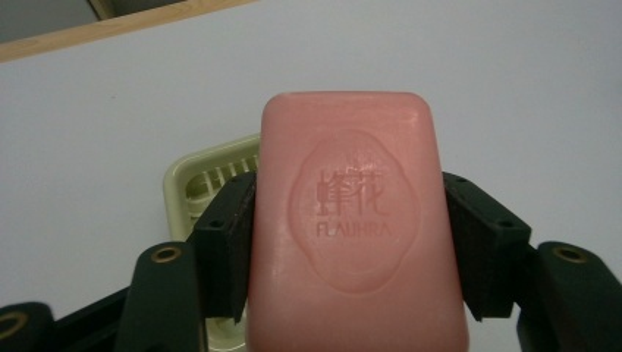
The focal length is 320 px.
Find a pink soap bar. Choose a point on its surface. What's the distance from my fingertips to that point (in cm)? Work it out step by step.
Where the fingertips would meet: at (339, 194), depth: about 11.2 cm
Pink soap bar: at (355, 288), depth: about 6.5 cm
Forward = object depth - fingertip depth = 6.5 - 11.2 = -4.7 cm
Right of the fingertips: about -0.1 cm
Down from the fingertips: about 1.7 cm
Total distance = sqrt(forward^2 + right^2 + down^2) = sqrt((-4.7)^2 + (-0.1)^2 + 1.7^2) = 5.0 cm
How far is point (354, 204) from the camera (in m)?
0.07
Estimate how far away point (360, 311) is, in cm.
6.4
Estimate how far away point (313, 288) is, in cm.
6.6
